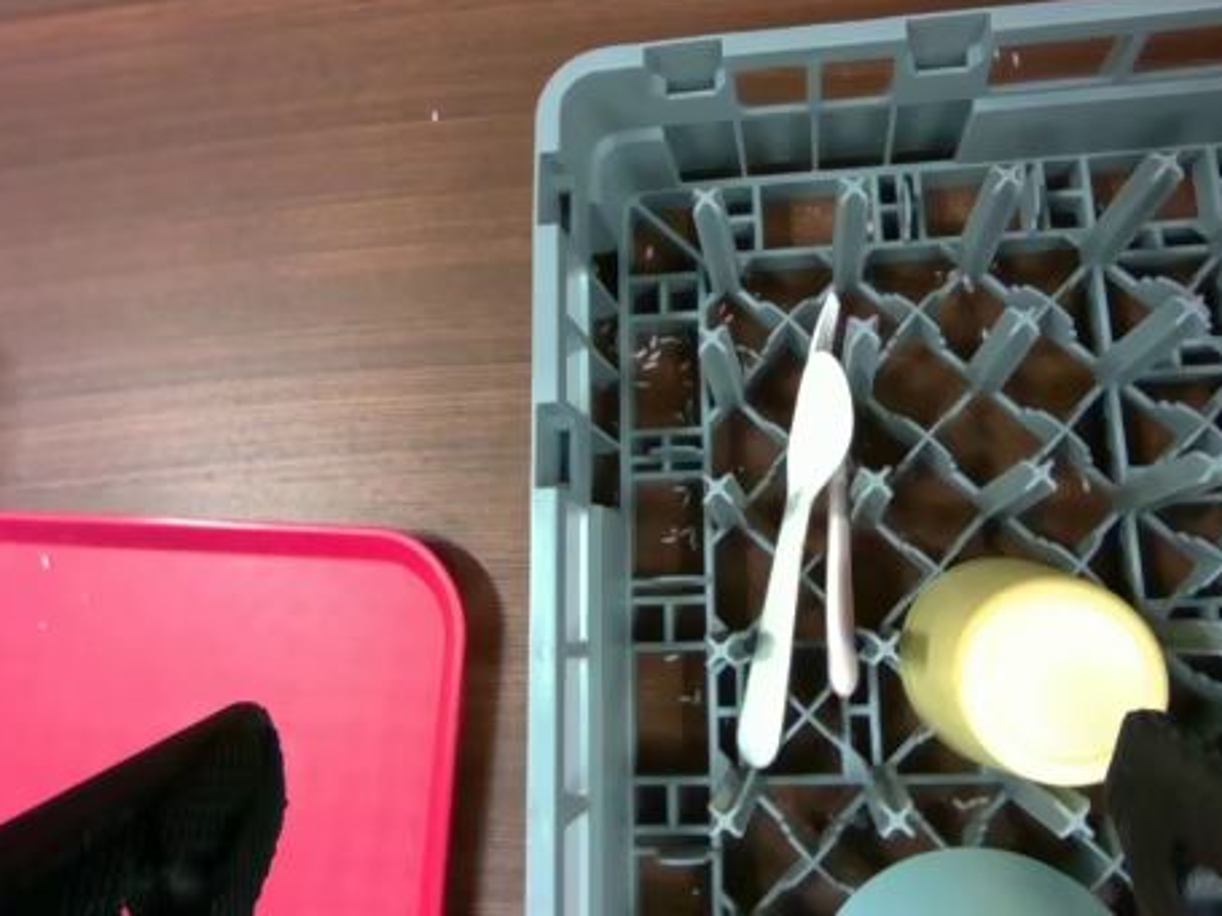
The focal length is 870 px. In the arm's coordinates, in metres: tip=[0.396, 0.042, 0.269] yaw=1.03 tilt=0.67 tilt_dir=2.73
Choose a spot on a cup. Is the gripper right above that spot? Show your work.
Cup: at (1029, 648)
Where the gripper would land: (764, 674)
Offset right in the image ≈ 0.077 m
Offset up in the image ≈ 0.010 m
Image right, in the arm's axes = (cos(yaw), sin(yaw)) = (cos(1.03), sin(1.03)) = (0.515, 0.857)
Image up, in the arm's axes = (-sin(yaw), cos(yaw)) = (-0.857, 0.515)
Move = offset right · image right + offset up · image up = 0.077 · (0.515, 0.857) + 0.010 · (-0.857, 0.515) = (0.031, 0.071) m
Goal = tip + move = (0.396, 0.042) + (0.031, 0.071) = (0.427, 0.113) m
Distance to move = √(0.031² + 0.071²) = 0.077 m
Lined up (within 0.02 m)? 0.077 ≥ 0.02, so no
